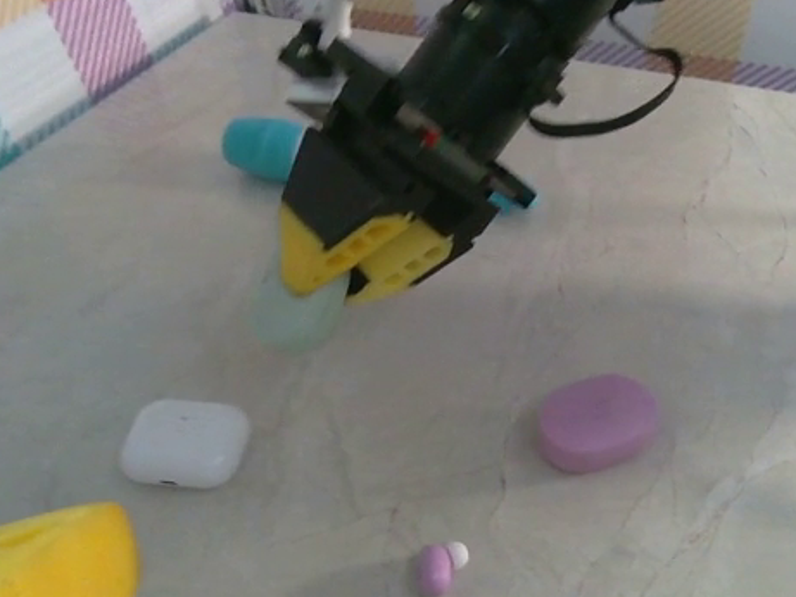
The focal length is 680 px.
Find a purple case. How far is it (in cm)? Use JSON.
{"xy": [596, 423], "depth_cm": 33.3}
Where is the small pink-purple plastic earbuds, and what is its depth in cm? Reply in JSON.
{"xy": [437, 566], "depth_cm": 29.1}
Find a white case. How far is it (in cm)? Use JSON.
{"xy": [185, 444], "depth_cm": 32.9}
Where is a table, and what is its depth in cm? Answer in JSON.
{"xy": [793, 268], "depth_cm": 43.6}
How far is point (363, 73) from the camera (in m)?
0.27
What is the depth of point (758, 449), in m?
0.34
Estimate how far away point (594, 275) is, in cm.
43.6
